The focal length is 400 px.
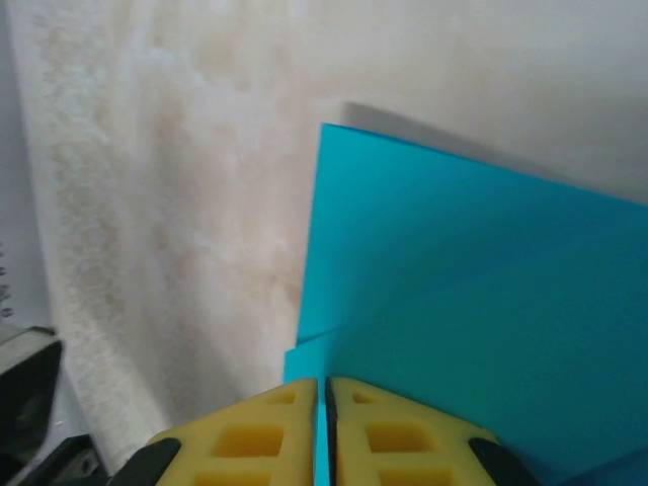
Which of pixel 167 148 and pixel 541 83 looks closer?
pixel 541 83

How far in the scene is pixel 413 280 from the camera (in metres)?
0.073

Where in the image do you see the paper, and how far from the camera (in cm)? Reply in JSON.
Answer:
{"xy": [476, 273], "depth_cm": 6.4}

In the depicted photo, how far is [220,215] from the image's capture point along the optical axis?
0.130 metres

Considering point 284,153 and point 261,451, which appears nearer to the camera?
point 261,451

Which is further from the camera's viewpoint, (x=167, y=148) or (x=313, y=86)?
(x=167, y=148)

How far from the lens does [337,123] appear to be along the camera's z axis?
0.086 m

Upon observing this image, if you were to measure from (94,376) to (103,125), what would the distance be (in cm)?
23.7

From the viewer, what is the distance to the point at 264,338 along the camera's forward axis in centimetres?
12.2

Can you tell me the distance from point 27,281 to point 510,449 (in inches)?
24.32

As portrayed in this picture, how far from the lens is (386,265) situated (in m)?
0.077

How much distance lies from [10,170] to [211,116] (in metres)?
0.488

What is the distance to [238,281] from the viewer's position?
12.8cm

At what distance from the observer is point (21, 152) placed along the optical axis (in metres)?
0.472

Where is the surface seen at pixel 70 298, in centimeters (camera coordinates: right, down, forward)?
(-24.1, 4.8, 37.4)

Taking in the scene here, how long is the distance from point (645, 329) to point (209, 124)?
120mm

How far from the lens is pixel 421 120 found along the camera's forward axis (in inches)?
2.77

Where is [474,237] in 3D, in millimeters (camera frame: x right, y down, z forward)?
(24, -2, 63)
